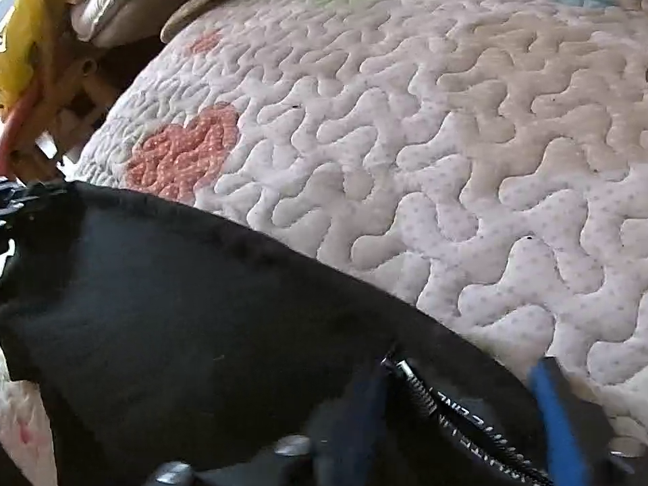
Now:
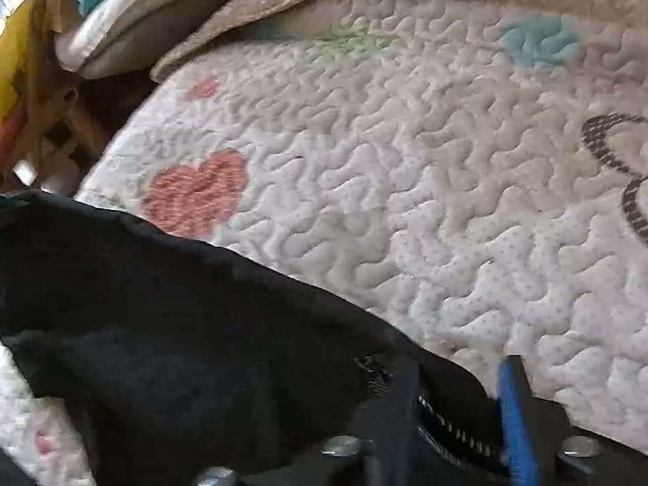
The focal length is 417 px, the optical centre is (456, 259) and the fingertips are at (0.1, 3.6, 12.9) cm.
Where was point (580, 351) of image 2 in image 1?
[645, 366]
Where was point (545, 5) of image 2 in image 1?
out of view
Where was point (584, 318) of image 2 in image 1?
out of view
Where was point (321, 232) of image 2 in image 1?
[314, 196]
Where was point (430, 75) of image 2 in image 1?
[458, 13]
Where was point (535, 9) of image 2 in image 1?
out of view
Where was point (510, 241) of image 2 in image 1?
[555, 211]
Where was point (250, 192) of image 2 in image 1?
[238, 149]
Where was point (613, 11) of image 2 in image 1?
out of view
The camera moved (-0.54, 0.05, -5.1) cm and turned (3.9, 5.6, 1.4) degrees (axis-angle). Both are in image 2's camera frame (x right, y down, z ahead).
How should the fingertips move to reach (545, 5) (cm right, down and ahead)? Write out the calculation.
In image 1: out of view, so can't triangulate
Estimated depth ≈ 25.9 cm
Right of the camera ≈ 6.6 cm
Down from the camera ≈ -18.6 cm
From the fingertips = (right, down, depth) - fingertips = (6.6, -18.6, 25.9) - (0.1, 3.6, 12.9) = (6.5, -22.2, 13.0) cm
Is that point where the fingertips would close? no
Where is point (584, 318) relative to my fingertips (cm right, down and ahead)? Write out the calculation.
In image 1: out of view, so can't triangulate
Estimated depth ≈ 17.4 cm
Right of the camera ≈ 5.6 cm
Down from the camera ≈ 2.6 cm
From the fingertips = (right, down, depth) - fingertips = (5.6, 2.6, 17.4) - (0.1, 3.6, 12.9) = (5.5, -1.0, 4.5) cm
Is that point where the fingertips would close? no
